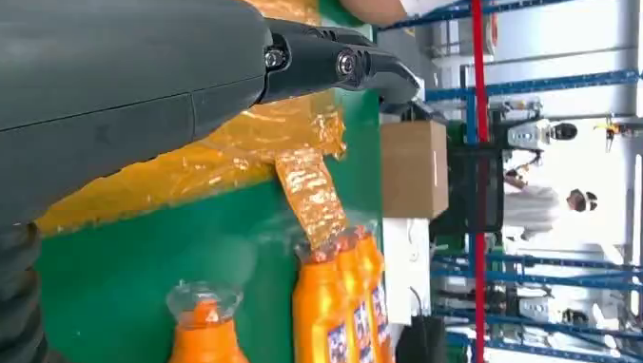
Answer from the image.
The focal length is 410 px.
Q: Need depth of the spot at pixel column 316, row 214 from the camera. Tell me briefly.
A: Roughly 561 millimetres.
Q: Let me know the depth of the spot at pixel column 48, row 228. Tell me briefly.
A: About 275 millimetres.
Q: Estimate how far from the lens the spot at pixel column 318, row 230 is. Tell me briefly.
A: Close to 557 millimetres.
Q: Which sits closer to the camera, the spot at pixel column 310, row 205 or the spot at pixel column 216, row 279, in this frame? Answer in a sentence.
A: That's the spot at pixel column 216, row 279.
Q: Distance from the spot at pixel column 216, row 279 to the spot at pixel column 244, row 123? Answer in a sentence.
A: They're about 181 millimetres apart.
